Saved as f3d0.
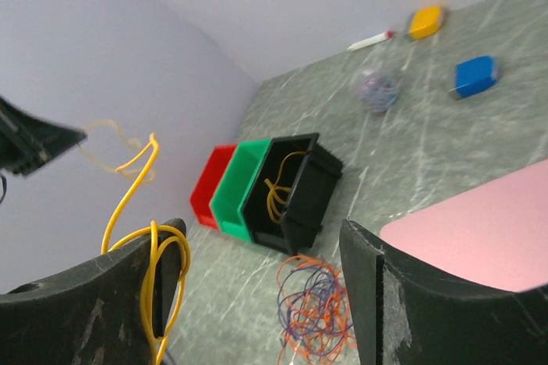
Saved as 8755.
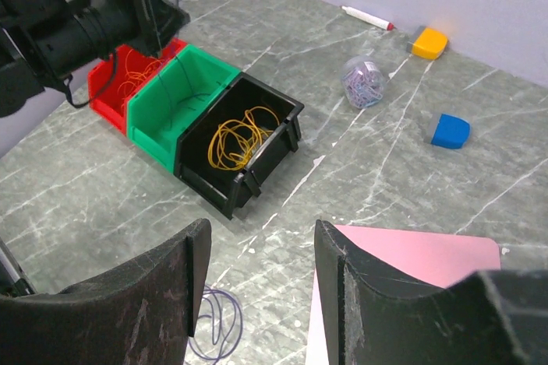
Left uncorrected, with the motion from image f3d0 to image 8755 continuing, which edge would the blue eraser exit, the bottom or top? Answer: bottom
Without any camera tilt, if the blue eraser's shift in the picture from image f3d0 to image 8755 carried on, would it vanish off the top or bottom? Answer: bottom
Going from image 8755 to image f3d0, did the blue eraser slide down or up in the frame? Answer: up
